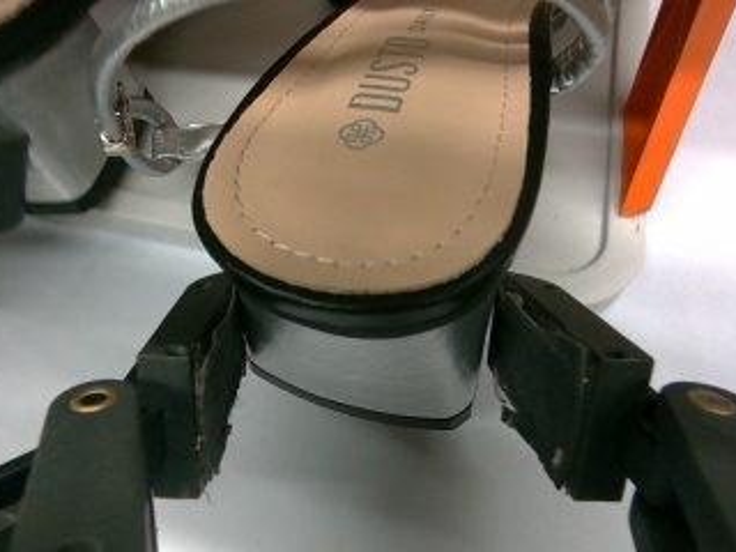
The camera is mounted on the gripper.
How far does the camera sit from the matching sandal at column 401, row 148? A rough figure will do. 8 centimetres
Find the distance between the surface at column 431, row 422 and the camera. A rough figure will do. 10 centimetres
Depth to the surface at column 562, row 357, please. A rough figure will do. 7 centimetres
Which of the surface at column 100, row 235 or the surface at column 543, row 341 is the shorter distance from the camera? the surface at column 543, row 341
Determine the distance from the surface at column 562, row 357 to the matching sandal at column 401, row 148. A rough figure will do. 4 centimetres
